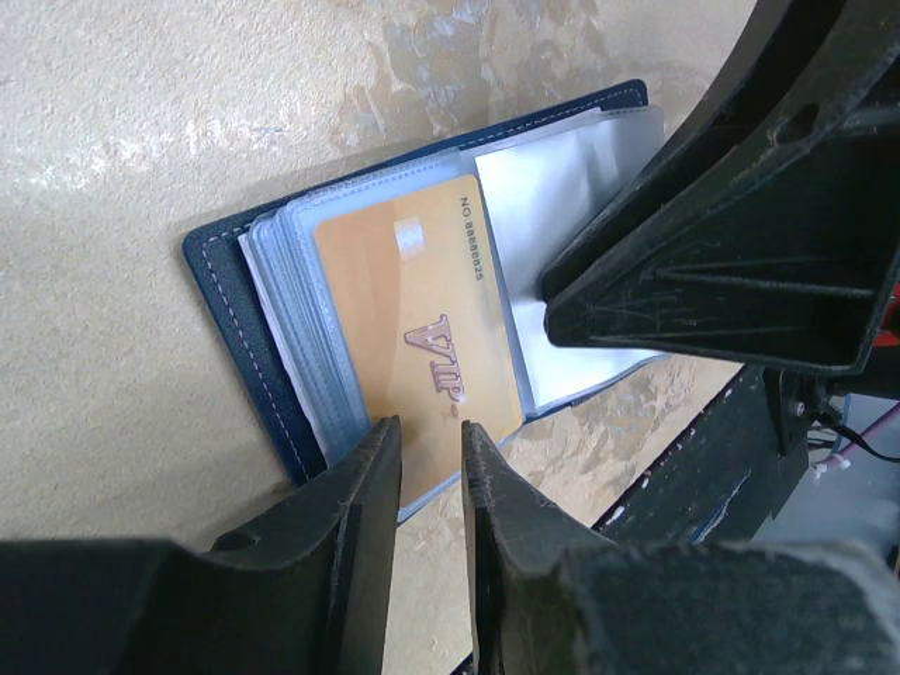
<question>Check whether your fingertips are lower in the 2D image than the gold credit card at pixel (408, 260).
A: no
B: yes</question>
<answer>B</answer>
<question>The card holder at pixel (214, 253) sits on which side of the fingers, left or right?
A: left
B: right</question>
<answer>A</answer>
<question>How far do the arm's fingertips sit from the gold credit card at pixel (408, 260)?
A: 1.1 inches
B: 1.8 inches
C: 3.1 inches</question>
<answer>B</answer>
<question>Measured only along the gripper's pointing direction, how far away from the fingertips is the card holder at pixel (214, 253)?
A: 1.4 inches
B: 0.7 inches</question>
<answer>B</answer>
